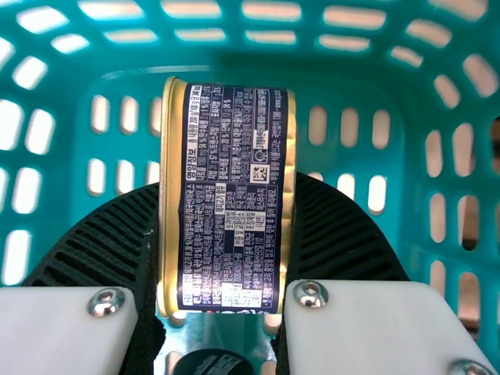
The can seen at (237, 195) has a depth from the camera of 108 mm.
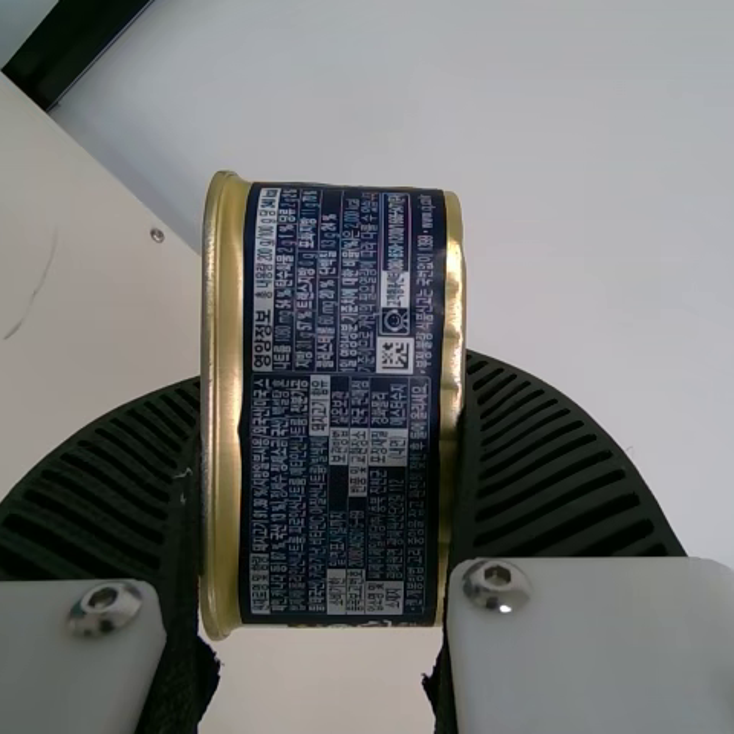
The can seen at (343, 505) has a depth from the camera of 107 mm.
